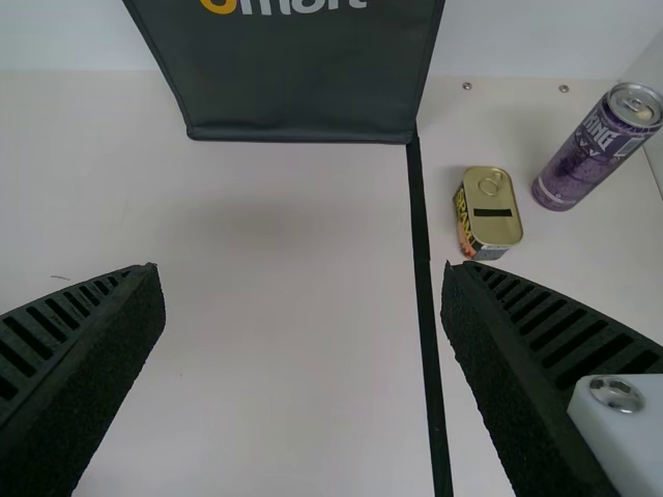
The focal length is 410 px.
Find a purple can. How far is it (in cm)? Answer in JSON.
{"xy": [627, 116], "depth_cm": 36.8}
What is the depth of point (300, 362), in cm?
42.0
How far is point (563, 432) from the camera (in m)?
0.06
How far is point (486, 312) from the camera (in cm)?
8.9
